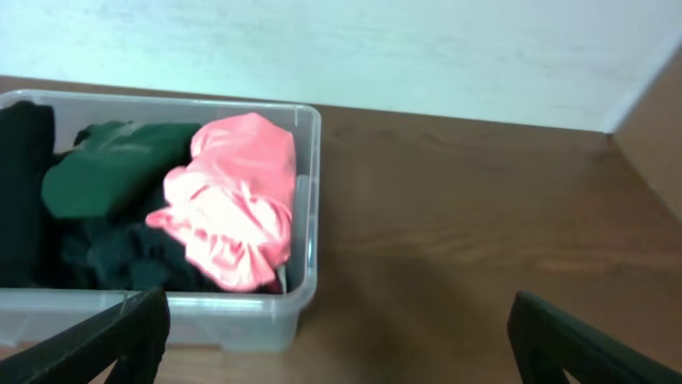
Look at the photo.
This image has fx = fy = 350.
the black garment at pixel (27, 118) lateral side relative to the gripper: left
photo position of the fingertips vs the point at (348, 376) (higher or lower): higher
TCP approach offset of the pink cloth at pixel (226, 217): 19.0 centimetres
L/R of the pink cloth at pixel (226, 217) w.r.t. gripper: left
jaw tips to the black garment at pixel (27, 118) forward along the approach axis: 24.8 centimetres
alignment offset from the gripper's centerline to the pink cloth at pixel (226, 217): 9.8 centimetres to the left / 7.4 centimetres down
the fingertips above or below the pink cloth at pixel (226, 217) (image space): below
